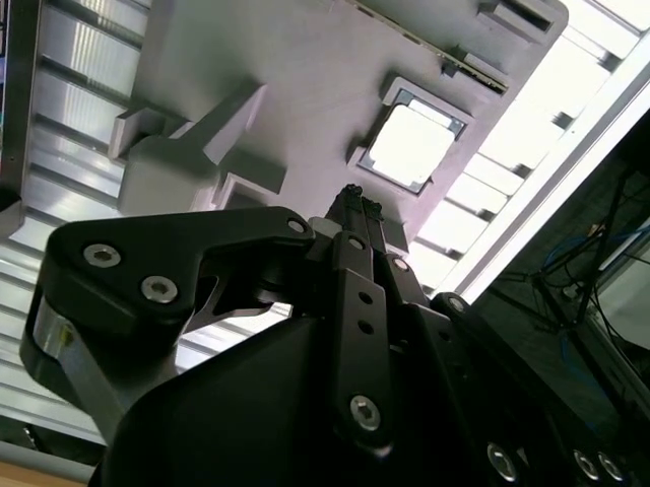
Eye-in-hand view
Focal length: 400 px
Say the depth of pixel 70,380. Reply in plain English.
Around 75 mm.
If I'm looking through this camera, how far away is the cpu near 411,145? Reply in plain English.
251 mm, roughly.
Find the depth of pixel 641,255. Reply in plain English.
Around 1107 mm.
Would you say pixel 440,134 is behind pixel 403,384, depth-wise, from the camera's view?
Yes.
Find the distance between the cpu near 411,145 and pixel 562,450. Reply in plain English.
Roughly 202 mm in a straight line.
How much distance separates the camera from pixel 109,327? Reply in plain English.
68 mm.
